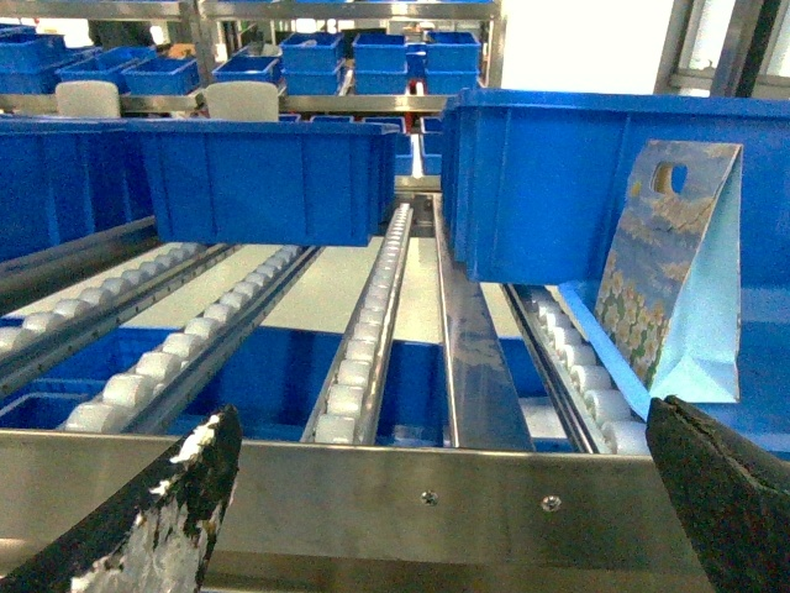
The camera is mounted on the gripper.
Q1. Must the jaws be moved left so they line up with the bag?
A) Yes B) No
A1. B)

Q2. how far forward must the claw go to be level with the bag
A) 18.1 cm B) 35.9 cm
A2. A)

